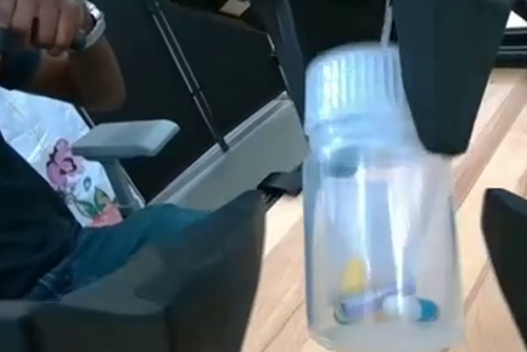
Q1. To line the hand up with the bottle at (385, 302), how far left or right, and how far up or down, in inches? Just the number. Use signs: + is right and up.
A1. (+0.0, -0.2)

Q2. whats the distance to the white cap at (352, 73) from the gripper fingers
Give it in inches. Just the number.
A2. 1.3

